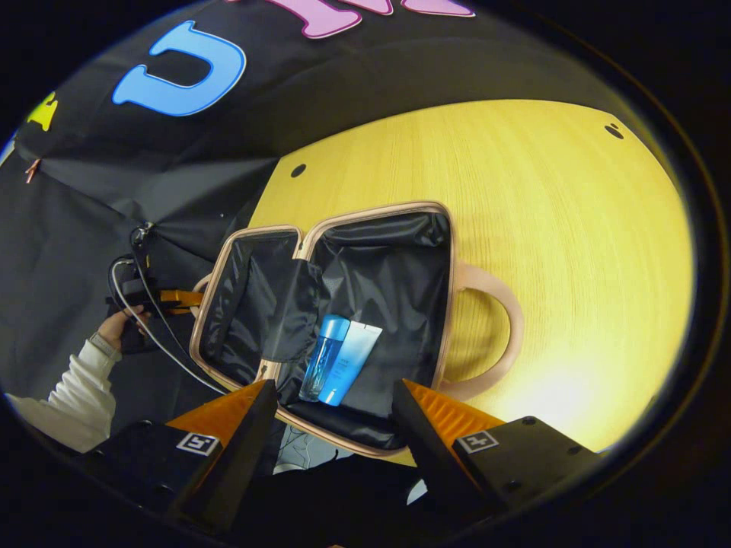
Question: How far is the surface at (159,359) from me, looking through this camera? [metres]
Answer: 0.643m.

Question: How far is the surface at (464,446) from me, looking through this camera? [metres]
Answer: 0.065m.

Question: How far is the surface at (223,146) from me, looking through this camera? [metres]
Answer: 0.514m.

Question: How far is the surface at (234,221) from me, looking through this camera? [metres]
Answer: 0.738m.

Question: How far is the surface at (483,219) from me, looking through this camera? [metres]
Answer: 0.308m.

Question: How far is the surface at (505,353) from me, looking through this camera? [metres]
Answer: 0.182m.

